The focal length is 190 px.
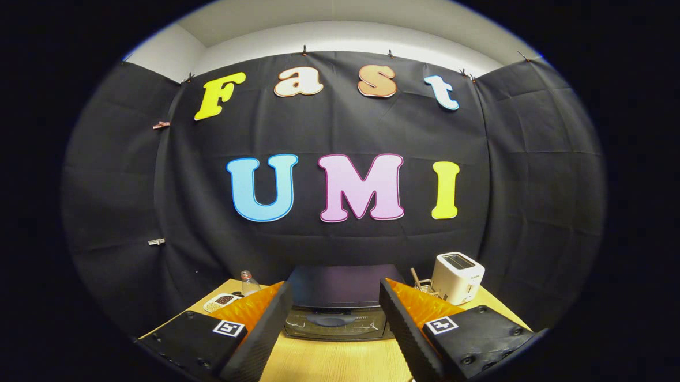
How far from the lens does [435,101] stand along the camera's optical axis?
1.014 metres

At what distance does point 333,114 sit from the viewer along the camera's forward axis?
0.906m

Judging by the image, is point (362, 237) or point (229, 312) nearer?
point (229, 312)

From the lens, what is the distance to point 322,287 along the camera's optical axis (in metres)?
0.429

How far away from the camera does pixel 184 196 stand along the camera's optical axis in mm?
757

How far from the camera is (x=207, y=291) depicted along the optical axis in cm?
70.1

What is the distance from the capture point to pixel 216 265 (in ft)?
2.436

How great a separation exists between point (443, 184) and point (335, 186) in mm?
551

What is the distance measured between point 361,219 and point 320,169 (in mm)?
316

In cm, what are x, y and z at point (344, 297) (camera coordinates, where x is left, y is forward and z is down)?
(-1.2, 37.6, 28.2)

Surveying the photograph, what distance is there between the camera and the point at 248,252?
765 millimetres

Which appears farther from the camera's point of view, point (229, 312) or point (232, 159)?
point (232, 159)

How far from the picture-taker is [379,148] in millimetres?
895

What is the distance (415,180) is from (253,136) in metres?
0.832

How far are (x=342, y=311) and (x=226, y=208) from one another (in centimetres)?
74.3

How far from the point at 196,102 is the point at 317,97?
0.813 meters

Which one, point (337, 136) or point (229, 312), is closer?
point (229, 312)

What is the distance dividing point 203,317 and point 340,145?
0.889 m

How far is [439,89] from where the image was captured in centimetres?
105.0

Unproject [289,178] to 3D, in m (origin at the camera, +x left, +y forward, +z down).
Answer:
(0.227, 0.825, -0.067)

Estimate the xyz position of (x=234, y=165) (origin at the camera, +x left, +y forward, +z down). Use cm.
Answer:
(51.0, 81.2, -14.9)
